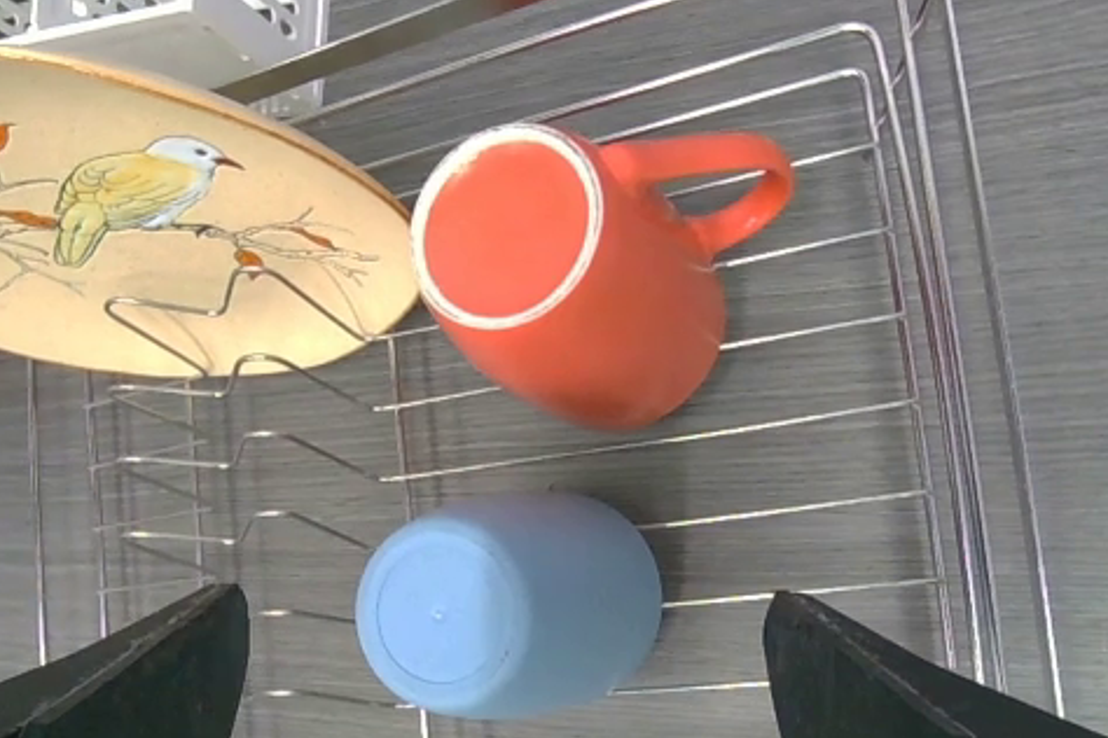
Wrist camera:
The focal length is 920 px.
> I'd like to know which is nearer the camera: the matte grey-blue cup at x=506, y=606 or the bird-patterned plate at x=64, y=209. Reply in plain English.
Looking at the matte grey-blue cup at x=506, y=606 and the bird-patterned plate at x=64, y=209, what sits nearer the lens is the matte grey-blue cup.
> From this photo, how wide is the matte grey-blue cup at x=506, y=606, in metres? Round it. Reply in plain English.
The real-world width of the matte grey-blue cup at x=506, y=606 is close to 0.06 m.
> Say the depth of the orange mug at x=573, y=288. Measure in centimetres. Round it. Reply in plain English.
From the lens, the orange mug at x=573, y=288 is about 24 cm away.
